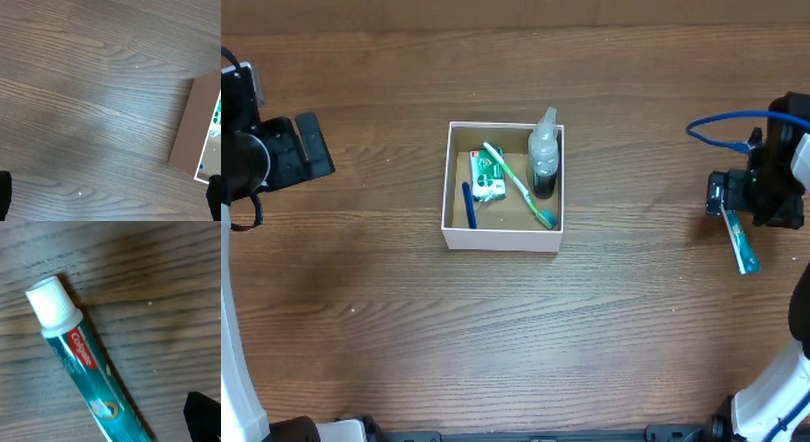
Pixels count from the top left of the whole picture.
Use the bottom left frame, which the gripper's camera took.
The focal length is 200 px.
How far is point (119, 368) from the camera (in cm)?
12.1
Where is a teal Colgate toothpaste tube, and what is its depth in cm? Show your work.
Pixel: (89, 377)
Edge pixels: (70, 375), (104, 357)
Span in pixels = √((104 − 70)² + (375 − 357)²) = 38 px
Real span ≈ 2.0 cm
Depth = focal length × real span ÷ span in pixels = 200 × 2.0 ÷ 38 = 10.5 cm
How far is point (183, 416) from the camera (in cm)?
13.7
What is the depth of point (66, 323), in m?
0.088
